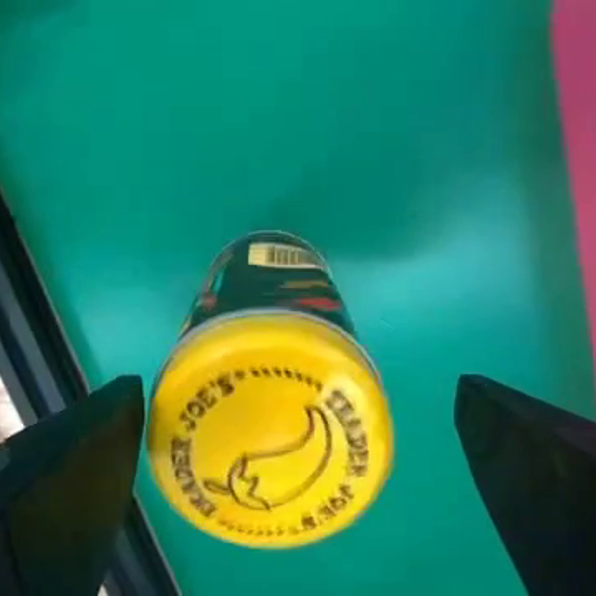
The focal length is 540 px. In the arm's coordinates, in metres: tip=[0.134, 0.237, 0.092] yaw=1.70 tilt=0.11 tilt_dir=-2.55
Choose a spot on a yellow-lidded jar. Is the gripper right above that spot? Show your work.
Yellow-lidded jar: at (269, 434)
Going straight down, the gripper lands at: (302, 396)
Offset right in the image ≈ -0.007 m
Offset up in the image ≈ -0.004 m
Image right, in the arm's axes = (cos(yaw), sin(yaw)) = (cos(1.70), sin(1.70)) = (-0.129, 0.992)
Image up, in the arm's axes = (-sin(yaw), cos(yaw)) = (-0.992, -0.129)
Move = offset right · image right + offset up · image up = -0.007 · (-0.129, 0.992) + (-0.004) · (-0.992, -0.129) = (0.005, -0.006) m
New position = tip + move = (0.134, 0.237) + (0.005, -0.006) = (0.139, 0.231) m
Distance to move = √(0.005² + (-0.006)²) = 0.008 m
Lined up (within 0.02 m)? 0.008 < 0.02, so yes
